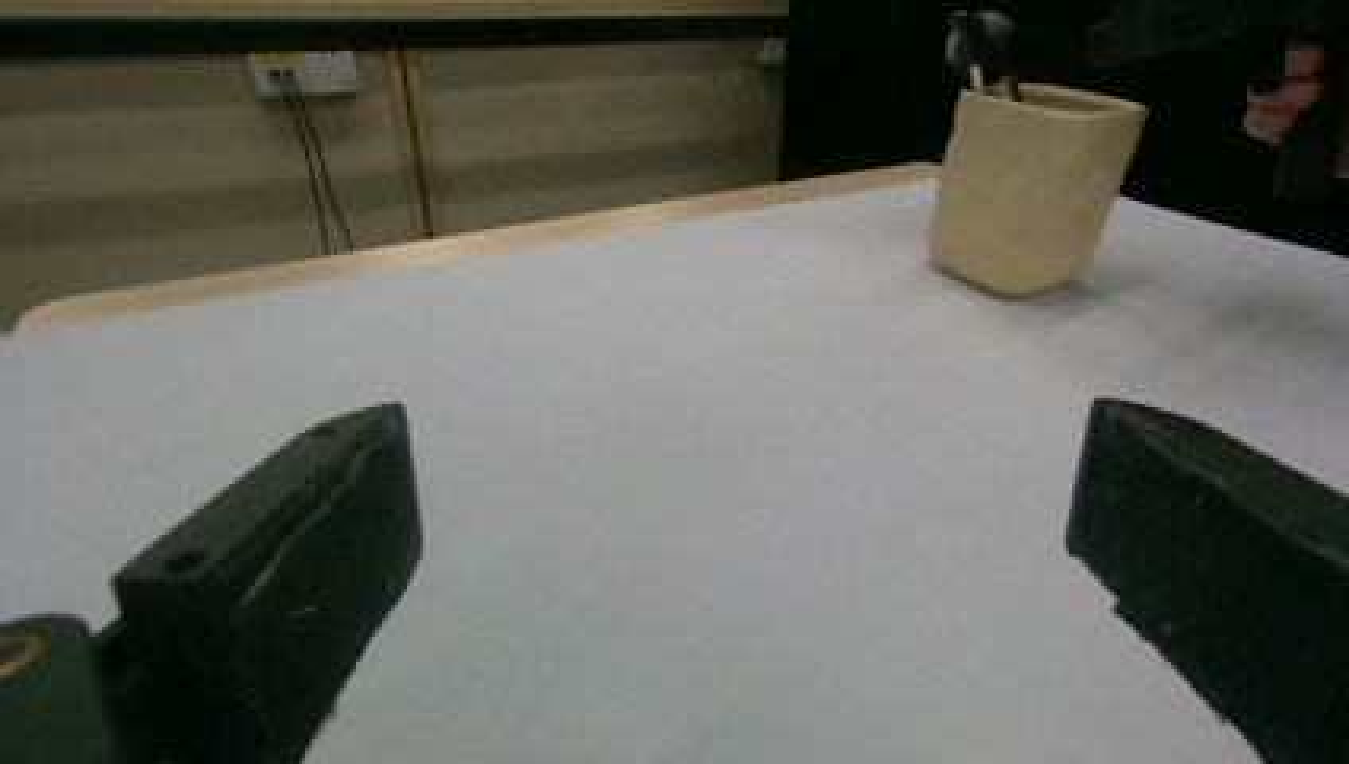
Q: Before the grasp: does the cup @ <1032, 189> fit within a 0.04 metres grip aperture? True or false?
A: False
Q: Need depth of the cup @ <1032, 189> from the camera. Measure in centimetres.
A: About 37.9 centimetres from the camera.
